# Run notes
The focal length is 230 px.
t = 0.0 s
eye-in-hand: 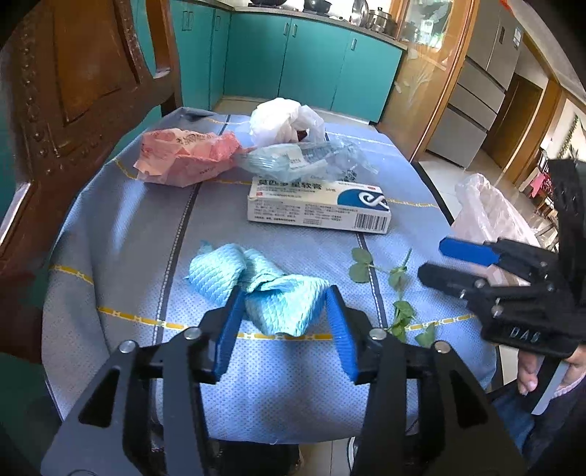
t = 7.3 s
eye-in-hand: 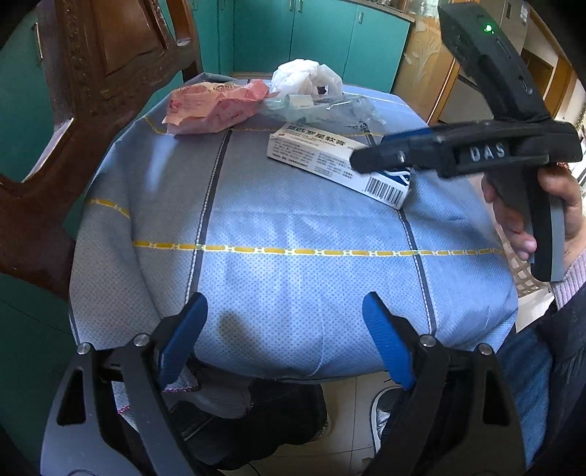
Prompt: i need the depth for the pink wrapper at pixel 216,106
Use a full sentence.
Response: Along the camera's viewing axis, the pink wrapper at pixel 216,106 is 18.4 centimetres out.

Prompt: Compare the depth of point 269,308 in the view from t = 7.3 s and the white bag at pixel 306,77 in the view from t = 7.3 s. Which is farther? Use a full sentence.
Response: Comparing the white bag at pixel 306,77 in the view from t = 7.3 s and point 269,308 in the view from t = 7.3 s, the more distant object is the white bag at pixel 306,77 in the view from t = 7.3 s.

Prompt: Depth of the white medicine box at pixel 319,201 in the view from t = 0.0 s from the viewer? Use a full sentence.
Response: The camera depth at the white medicine box at pixel 319,201 in the view from t = 0.0 s is 19.2 centimetres.

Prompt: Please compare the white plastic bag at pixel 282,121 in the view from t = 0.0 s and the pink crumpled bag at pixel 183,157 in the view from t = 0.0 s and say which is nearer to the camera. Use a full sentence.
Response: Depth-wise, of the white plastic bag at pixel 282,121 in the view from t = 0.0 s and the pink crumpled bag at pixel 183,157 in the view from t = 0.0 s, the nearer is the pink crumpled bag.

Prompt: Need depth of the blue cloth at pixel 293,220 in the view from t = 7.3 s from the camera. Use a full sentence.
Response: Seen from the camera, the blue cloth at pixel 293,220 in the view from t = 7.3 s lies at a depth of 17.0 centimetres.

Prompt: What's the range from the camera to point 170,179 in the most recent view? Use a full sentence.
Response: From where the picture was taken, point 170,179 in the most recent view is about 18.9 centimetres away.

